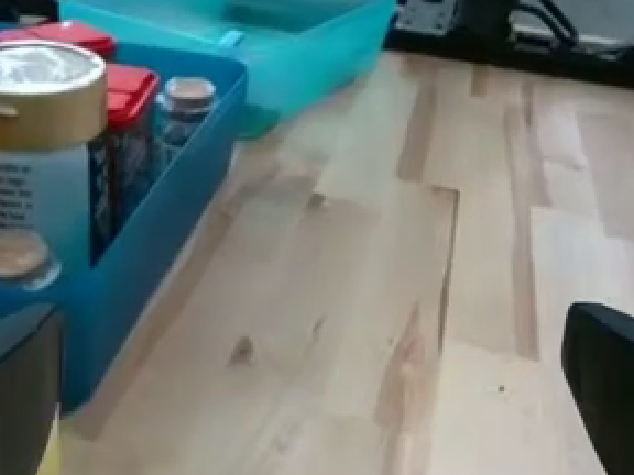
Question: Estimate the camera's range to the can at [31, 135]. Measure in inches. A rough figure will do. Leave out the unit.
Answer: 10

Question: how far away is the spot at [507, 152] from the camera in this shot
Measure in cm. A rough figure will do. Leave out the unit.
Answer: 53

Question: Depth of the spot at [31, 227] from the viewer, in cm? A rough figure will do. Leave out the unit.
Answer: 27

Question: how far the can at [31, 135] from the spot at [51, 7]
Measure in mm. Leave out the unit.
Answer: 421

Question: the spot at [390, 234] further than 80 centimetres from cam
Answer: no

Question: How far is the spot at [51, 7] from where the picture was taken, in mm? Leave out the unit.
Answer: 617

